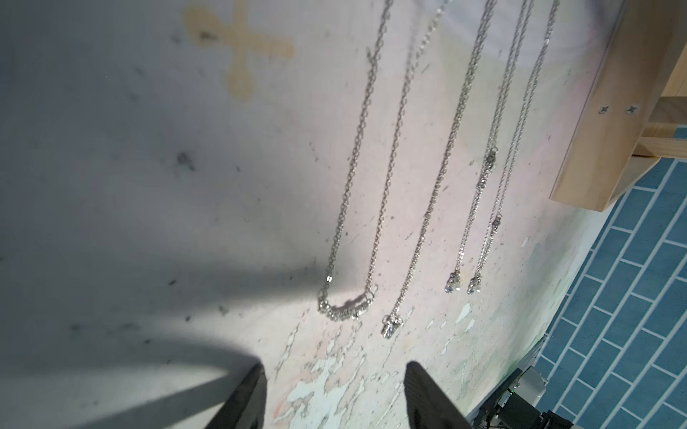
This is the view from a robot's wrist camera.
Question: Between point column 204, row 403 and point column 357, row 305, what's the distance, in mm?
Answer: about 70 millimeters

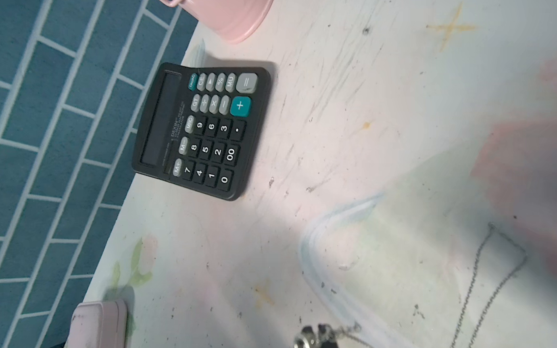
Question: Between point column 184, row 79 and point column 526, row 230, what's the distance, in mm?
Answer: about 317 millimeters

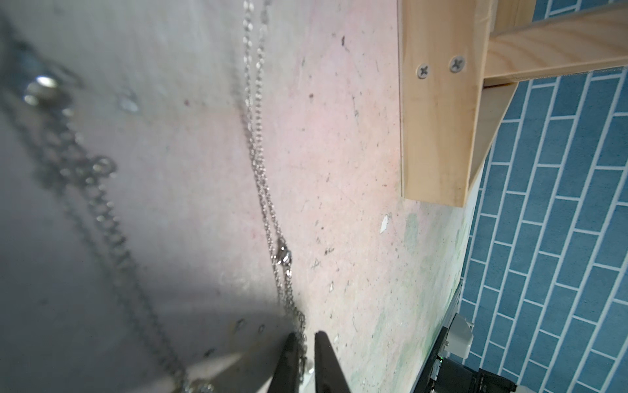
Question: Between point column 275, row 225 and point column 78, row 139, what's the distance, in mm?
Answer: about 52 millimeters

